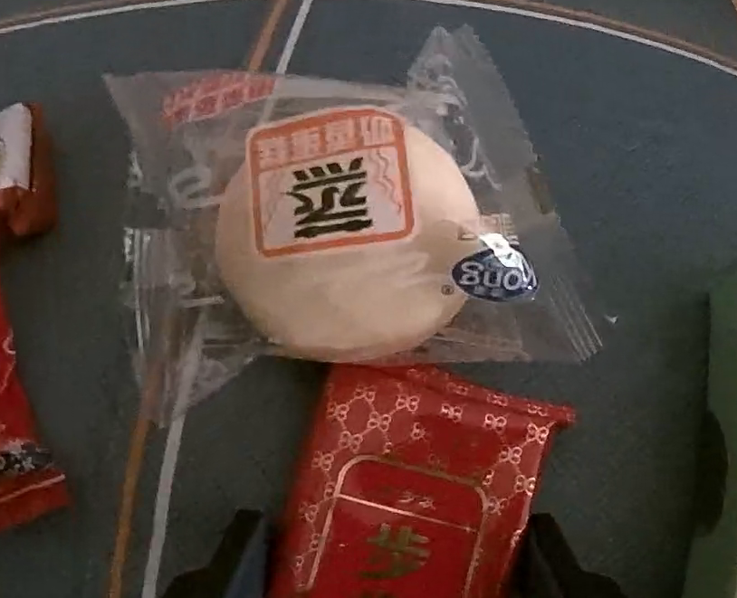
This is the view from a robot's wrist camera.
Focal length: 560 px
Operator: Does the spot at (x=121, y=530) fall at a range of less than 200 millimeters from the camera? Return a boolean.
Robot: True
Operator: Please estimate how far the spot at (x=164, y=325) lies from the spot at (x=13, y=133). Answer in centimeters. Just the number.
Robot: 7.1
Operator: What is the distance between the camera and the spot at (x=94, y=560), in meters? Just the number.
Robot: 0.103
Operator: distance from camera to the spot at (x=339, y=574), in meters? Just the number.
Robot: 0.098
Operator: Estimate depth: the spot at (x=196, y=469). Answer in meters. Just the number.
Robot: 0.112
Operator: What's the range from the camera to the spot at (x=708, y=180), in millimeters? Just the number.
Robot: 144
